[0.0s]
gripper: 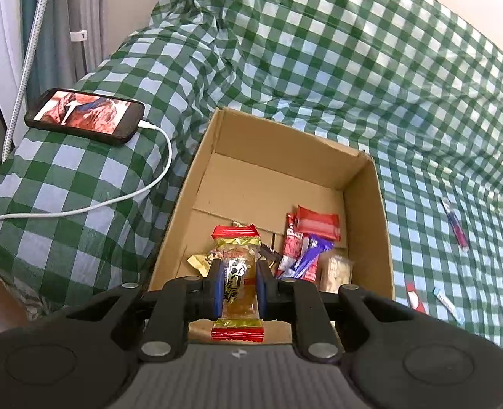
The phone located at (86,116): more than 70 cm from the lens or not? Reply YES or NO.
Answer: NO
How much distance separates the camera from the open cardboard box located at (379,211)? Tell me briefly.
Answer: 40.2 cm or so.
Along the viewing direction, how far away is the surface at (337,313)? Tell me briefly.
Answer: Around 9.2 cm.
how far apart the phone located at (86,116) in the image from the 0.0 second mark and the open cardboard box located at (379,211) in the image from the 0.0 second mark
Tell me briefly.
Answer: Best guess: 43.1 cm.
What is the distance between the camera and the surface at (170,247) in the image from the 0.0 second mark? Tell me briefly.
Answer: Close to 31.0 cm.
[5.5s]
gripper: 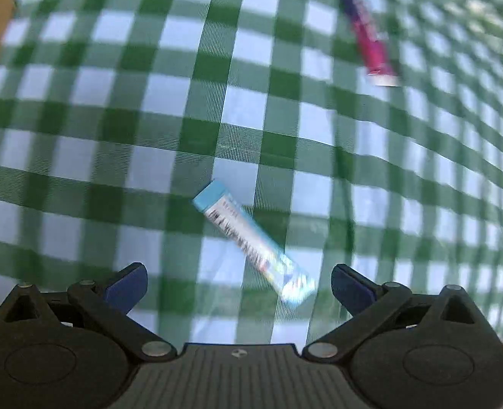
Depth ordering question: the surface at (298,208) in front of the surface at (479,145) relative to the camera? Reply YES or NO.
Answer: YES
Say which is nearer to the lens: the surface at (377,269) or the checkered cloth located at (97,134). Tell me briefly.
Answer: I'd say the checkered cloth located at (97,134).
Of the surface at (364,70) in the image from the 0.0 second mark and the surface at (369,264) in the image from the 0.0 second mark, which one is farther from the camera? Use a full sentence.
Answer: The surface at (364,70) in the image from the 0.0 second mark is more distant.
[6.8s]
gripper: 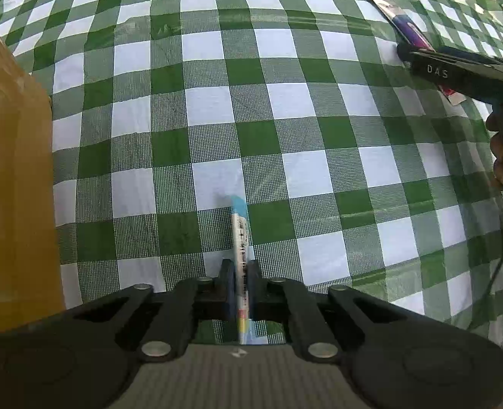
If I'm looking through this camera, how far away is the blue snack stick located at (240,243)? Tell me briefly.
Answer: Close to 15.2 cm.
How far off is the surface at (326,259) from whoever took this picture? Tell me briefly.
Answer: Estimated at 17.4 cm.
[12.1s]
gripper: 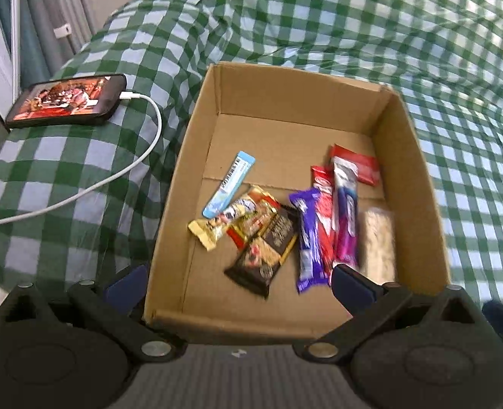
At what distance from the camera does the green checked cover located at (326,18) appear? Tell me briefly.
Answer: Roughly 52.4 cm from the viewpoint.
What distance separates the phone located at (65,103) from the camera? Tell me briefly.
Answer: Depth: 25.7 cm.
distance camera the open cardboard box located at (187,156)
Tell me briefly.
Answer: The depth is 30.4 cm.
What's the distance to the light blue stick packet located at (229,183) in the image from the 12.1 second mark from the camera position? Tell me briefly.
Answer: I'd estimate 37.1 cm.
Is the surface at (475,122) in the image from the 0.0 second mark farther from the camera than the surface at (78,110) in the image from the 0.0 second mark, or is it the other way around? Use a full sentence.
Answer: The surface at (475,122) in the image from the 0.0 second mark is the farther one.
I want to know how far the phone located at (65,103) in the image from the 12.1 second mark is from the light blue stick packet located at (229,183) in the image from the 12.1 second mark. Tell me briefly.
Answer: My estimate is 23.1 cm.
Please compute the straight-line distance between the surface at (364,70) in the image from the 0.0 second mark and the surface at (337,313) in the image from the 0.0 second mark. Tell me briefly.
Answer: Looks like 69.0 cm.
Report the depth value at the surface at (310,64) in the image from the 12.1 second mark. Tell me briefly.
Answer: I'd say 57.4 cm.
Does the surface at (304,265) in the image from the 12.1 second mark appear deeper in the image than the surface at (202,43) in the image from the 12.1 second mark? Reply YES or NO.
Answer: NO
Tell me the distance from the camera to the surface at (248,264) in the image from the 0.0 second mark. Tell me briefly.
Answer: Roughly 14.3 cm from the viewpoint.
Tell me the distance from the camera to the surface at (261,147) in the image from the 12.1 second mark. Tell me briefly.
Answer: 42.0 cm, roughly.
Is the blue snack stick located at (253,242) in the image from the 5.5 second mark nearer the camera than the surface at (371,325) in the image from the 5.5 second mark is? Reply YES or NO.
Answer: NO
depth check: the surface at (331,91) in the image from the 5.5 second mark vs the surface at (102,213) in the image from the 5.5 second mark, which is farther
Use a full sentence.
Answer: My answer is the surface at (331,91) in the image from the 5.5 second mark.
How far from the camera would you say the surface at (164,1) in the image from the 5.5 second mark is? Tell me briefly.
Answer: The depth is 17.6 cm.
